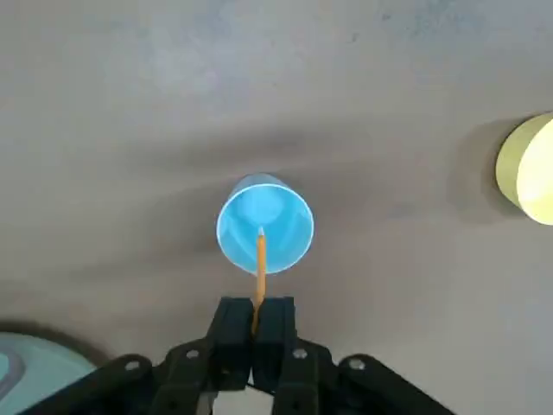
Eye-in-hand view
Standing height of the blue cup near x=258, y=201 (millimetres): 78
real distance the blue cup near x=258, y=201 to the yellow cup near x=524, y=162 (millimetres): 257
